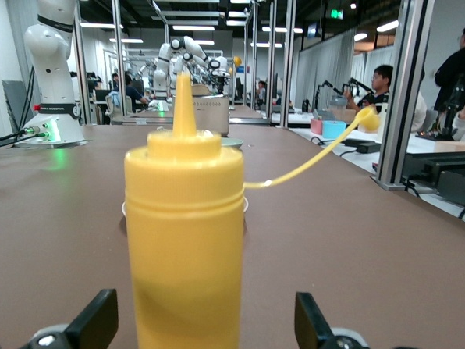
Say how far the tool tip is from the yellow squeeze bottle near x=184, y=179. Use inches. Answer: 3.1 in
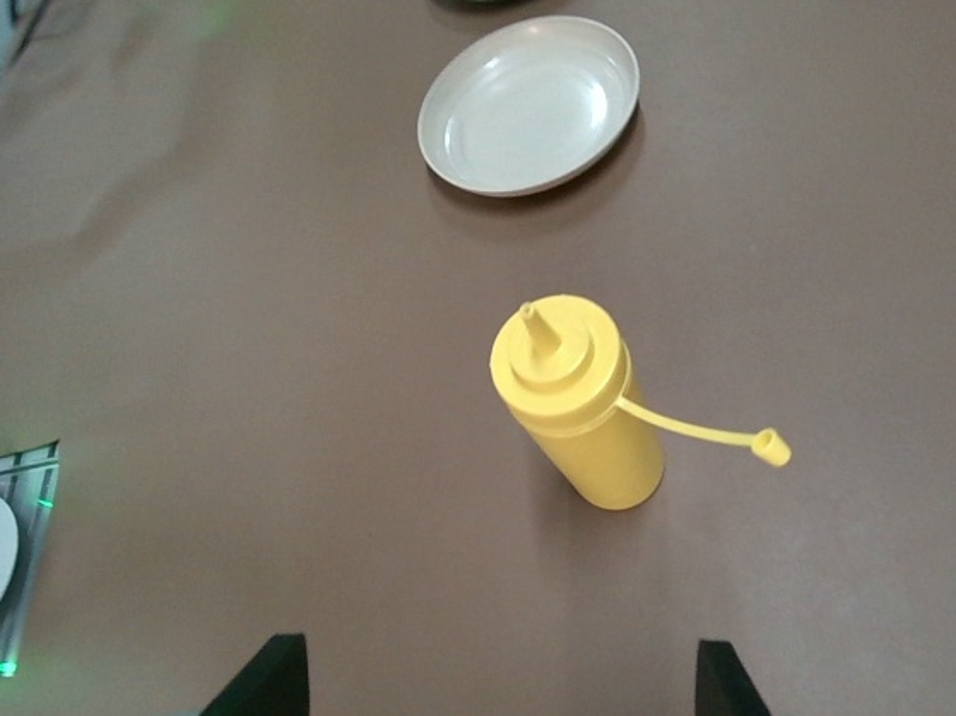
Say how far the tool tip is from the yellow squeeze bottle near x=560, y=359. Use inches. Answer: 5.8 in
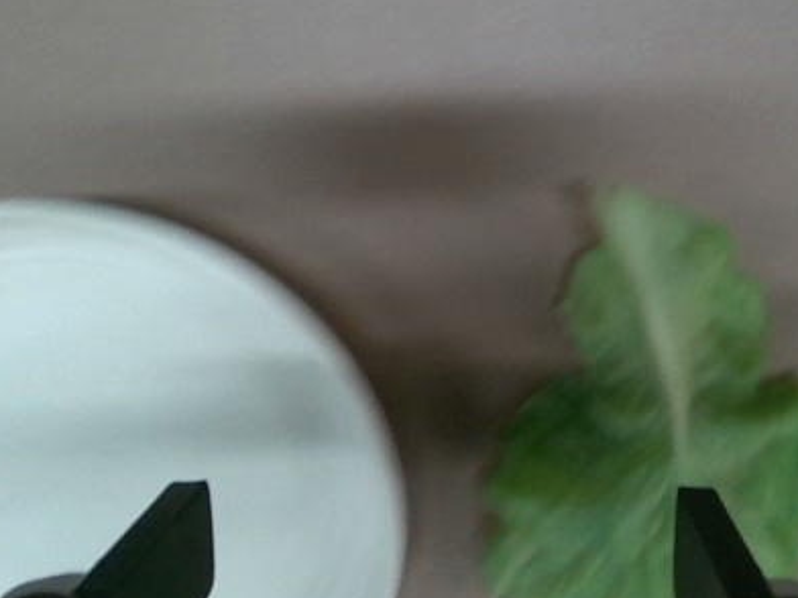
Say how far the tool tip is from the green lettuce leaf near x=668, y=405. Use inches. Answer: 3.8 in
